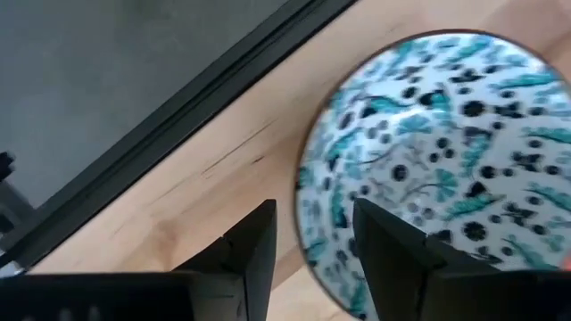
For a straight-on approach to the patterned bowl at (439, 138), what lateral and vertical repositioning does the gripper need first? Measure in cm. right by 6.8 cm, up by 1.4 cm
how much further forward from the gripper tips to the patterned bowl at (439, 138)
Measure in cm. 5.1 cm
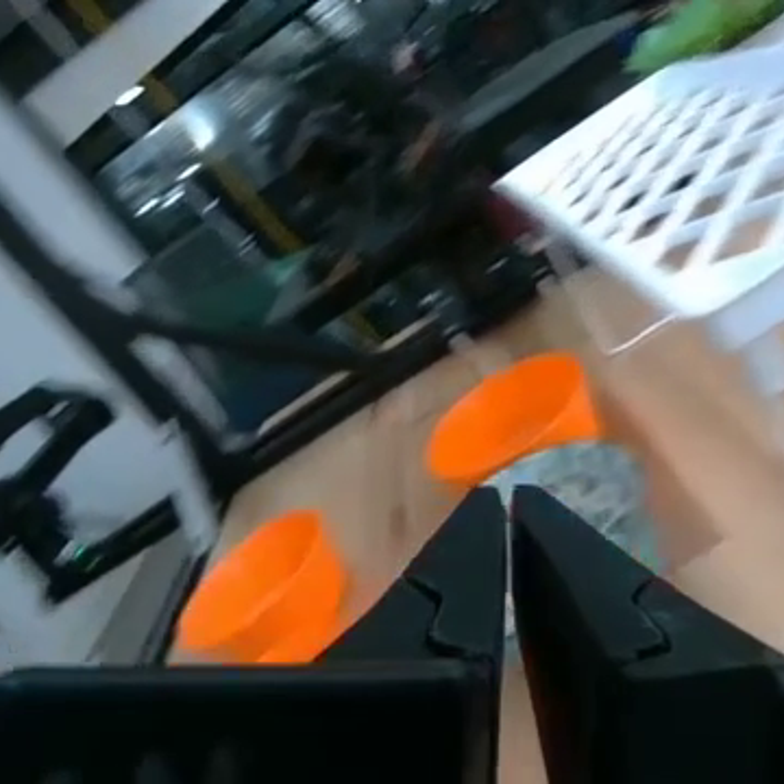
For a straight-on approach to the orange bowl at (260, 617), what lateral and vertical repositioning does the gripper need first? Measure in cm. left by 12.1 cm, down by 21.9 cm
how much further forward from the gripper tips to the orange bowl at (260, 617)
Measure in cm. 25.4 cm
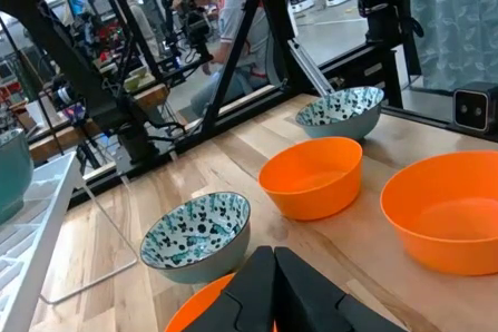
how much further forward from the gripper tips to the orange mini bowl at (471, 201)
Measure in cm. 21.2 cm
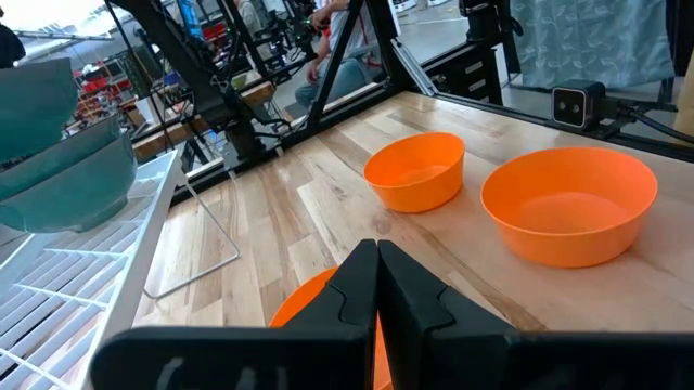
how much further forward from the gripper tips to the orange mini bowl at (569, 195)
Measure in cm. 21.2 cm
